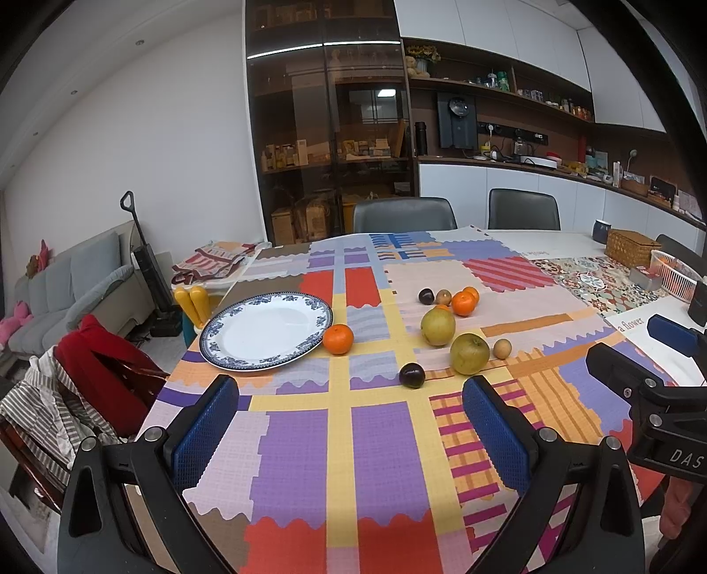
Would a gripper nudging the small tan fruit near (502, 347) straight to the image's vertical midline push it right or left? Left.
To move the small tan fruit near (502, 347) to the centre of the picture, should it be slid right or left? Left.
